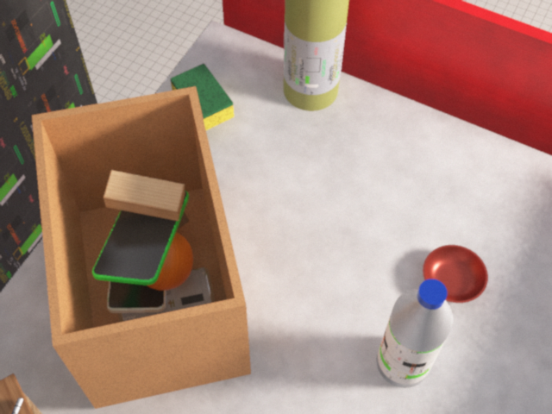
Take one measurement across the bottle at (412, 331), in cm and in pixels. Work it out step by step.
Real size ≈ 6.5 cm
Edge pixels: (389, 319), (442, 346)
Apparent size = √((442 - 389)² + (346 - 319)²) = 59 px
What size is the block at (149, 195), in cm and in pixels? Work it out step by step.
Real size ≈ 9.2 cm
Edge pixels: (106, 188), (182, 202)
Apparent size = √((182 - 106)² + (202 - 188)²) = 77 px
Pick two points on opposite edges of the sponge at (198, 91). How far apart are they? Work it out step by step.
Real size ≈ 10.0 cm
Edge pixels: (184, 72), (222, 122)
Apparent size = √((222 - 184)² + (122 - 72)²) = 63 px
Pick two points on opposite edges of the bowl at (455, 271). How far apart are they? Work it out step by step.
Real size ≈ 8.6 cm
Edge pixels: (433, 250), (480, 295)
Apparent size = √((480 - 433)² + (295 - 250)²) = 65 px
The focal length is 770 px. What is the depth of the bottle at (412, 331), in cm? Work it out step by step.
Distance = focal length · real size / apparent size = 770 · 6.5 / 59 = 84.8 cm
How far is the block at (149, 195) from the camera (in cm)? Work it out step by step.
Distance = focal length · real size / apparent size = 770 · 9.2 / 77 = 92.0 cm
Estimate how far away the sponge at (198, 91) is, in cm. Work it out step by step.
Distance = focal length · real size / apparent size = 770 · 10.0 / 63 = 122.2 cm
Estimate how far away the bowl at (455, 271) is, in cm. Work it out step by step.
Distance = focal length · real size / apparent size = 770 · 8.6 / 65 = 101.9 cm
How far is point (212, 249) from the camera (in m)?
1.08
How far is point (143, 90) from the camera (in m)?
2.12
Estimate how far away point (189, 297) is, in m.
0.98
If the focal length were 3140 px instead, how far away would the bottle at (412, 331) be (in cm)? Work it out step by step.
Distance = focal length · real size / apparent size = 3140 · 6.5 / 59 = 345.9 cm
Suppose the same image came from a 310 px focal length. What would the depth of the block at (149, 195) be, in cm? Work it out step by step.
Distance = focal length · real size / apparent size = 310 · 9.2 / 77 = 37.0 cm
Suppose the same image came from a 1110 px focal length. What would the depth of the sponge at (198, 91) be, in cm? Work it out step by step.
Distance = focal length · real size / apparent size = 1110 · 10.0 / 63 = 176.2 cm
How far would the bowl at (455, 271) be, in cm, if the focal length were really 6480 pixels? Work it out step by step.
Distance = focal length · real size / apparent size = 6480 · 8.6 / 65 = 857.4 cm
